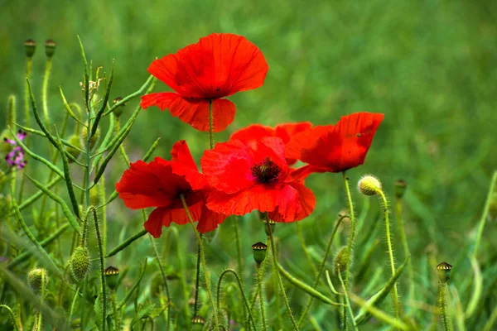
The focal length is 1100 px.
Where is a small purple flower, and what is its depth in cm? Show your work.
Position in the image: (16, 151)
Edge pixels: (15, 166), (19, 130)
Size in pixels = sqrt((19 - 15)^2 + (166 - 130)^2) = 36 px
Actual size: about 2.3 cm
Distance = focal length * actual size / size in pixels = 1100 * 2.3 / 36 = 70.3 cm
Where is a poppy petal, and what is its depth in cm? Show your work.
Position in the image: (229, 166)
Edge pixels: (200, 160), (251, 172)
Size in pixels = sqrt((251 - 200)^2 + (172 - 160)^2) = 52 px
Actual size: about 2.7 cm
Distance = focal length * actual size / size in pixels = 1100 * 2.7 / 52 = 57.1 cm
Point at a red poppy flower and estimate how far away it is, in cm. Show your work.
Position in the image: (207, 79)
Edge pixels: (142, 107), (262, 53)
Size in pixels = sqrt((262 - 142)^2 + (107 - 53)^2) = 132 px
Actual size: about 7.1 cm
Distance = focal length * actual size / size in pixels = 1100 * 7.1 / 132 = 59.2 cm
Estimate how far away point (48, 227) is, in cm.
71.0
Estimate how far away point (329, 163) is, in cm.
58.8
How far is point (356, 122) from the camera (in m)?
0.583
